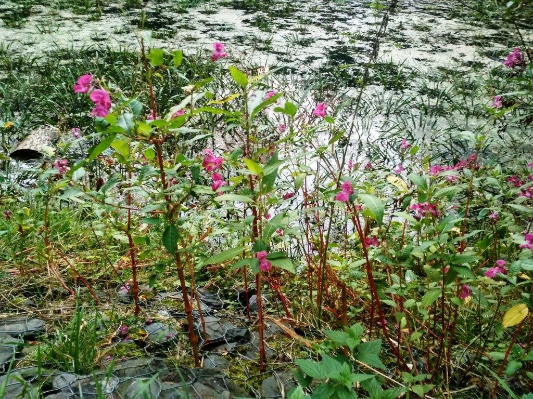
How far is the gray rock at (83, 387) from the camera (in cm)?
109.6
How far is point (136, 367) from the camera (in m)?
1.215
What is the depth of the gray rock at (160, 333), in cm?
140.7
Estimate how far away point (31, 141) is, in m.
2.715
